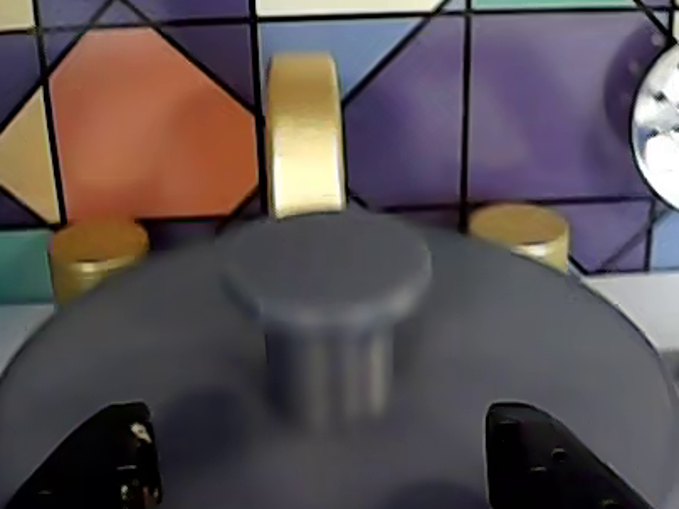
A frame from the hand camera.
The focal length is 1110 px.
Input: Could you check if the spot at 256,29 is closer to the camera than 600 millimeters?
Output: Yep.
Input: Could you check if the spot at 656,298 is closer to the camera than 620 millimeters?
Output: Yep.
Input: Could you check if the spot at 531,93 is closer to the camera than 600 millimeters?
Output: Yep.
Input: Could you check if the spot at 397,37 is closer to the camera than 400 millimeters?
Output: Yep.
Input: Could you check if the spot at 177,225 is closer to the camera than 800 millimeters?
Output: Yep.
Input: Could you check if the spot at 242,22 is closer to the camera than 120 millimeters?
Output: Nope.
